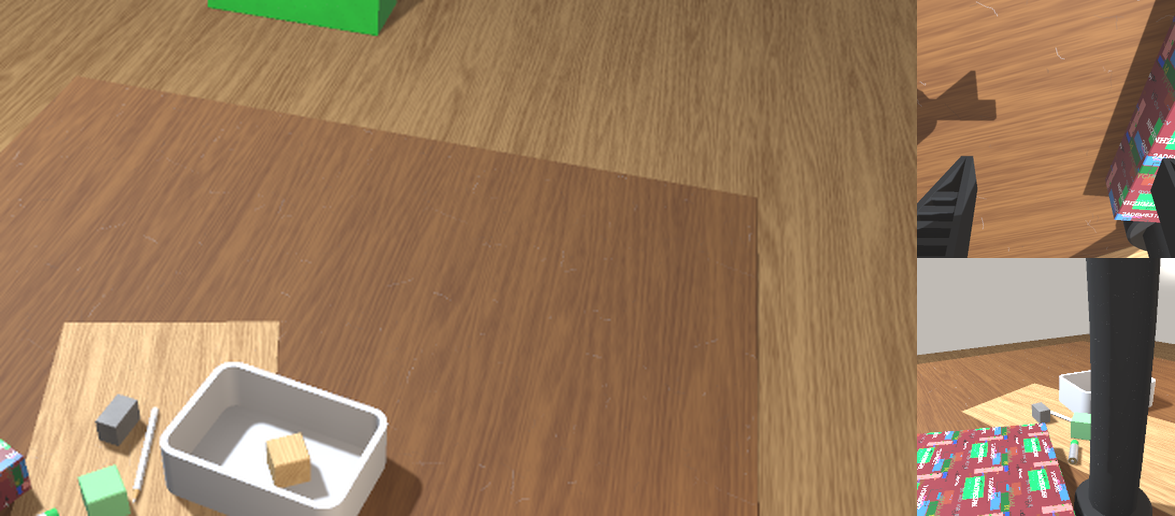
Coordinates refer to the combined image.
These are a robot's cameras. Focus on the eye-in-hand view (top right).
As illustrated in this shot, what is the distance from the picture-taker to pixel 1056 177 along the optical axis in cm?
34.0

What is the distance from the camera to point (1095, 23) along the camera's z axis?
23.5cm

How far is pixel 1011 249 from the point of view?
0.429m

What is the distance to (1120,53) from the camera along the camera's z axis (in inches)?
9.87

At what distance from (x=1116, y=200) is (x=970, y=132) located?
14.1 centimetres

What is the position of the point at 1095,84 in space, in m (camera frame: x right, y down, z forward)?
(0.038, -0.034, 0.268)

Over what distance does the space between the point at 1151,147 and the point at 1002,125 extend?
0.121 meters

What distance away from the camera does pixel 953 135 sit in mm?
296

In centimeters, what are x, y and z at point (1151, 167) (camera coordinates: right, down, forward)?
(7.9, 2.9, 26.3)

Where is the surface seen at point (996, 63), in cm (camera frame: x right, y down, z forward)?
(-3.6, -4.8, 25.1)

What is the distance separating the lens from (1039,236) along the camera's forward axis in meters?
0.410

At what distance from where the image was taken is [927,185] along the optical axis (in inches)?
13.34

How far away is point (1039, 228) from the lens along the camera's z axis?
400 mm

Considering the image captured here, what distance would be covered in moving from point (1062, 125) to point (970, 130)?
7.9 centimetres

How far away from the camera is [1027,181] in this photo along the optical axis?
13.47 inches
